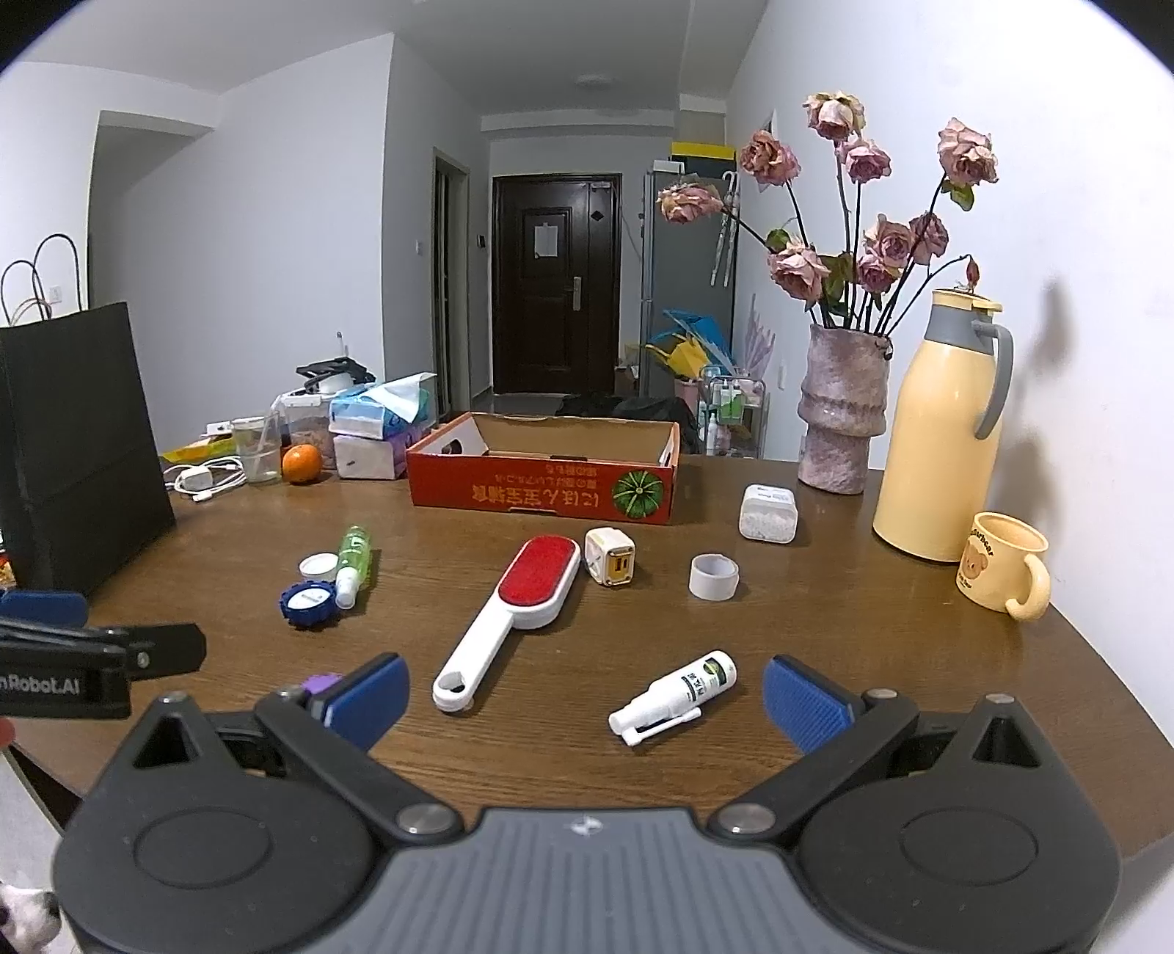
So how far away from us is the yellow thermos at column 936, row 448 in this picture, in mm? The distance from the camera to the yellow thermos at column 936, row 448 is 506 mm.
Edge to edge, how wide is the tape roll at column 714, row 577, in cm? The tape roll at column 714, row 577 is roughly 4.4 cm across.
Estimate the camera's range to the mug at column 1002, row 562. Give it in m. In this image, the depth of the mug at column 1002, row 562 is roughly 0.426 m.
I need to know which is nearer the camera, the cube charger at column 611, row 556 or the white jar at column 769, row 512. Weighing the cube charger at column 611, row 556 against the white jar at column 769, row 512 for camera distance, the nearer is the cube charger.
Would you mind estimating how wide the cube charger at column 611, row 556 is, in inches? The cube charger at column 611, row 556 is roughly 1.8 in across.
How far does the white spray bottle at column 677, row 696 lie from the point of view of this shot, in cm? The estimated depth of the white spray bottle at column 677, row 696 from the camera is 33.0 cm.
